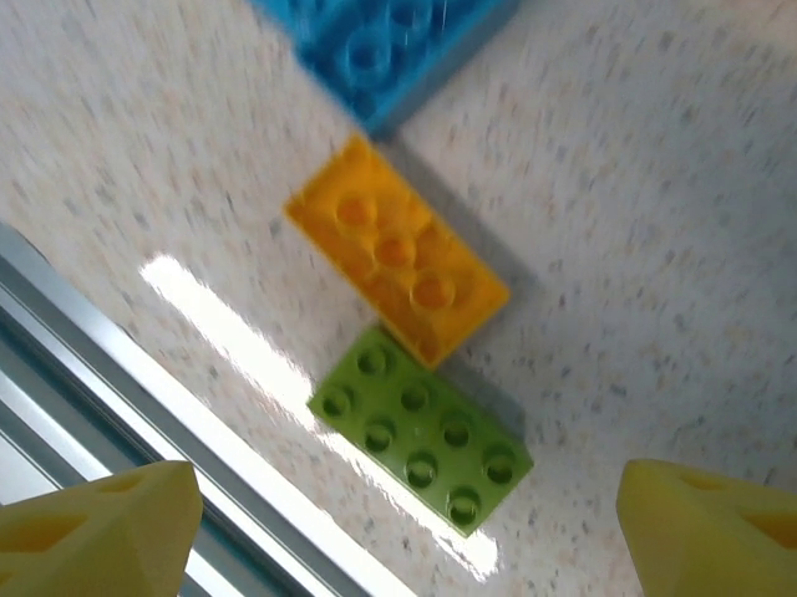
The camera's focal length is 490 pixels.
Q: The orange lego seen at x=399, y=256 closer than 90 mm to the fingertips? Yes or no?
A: Yes
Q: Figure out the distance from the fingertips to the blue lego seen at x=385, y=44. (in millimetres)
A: ~116 mm
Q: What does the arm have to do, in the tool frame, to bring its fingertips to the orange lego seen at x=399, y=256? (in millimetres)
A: 2 mm left, 22 mm up, 64 mm forward
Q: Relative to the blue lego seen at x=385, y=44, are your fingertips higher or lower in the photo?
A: Lower
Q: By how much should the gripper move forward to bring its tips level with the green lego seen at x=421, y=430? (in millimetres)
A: ~42 mm
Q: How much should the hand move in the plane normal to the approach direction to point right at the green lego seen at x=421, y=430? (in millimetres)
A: 5 mm right, 23 mm down
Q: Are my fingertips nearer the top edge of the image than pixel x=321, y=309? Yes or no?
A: No
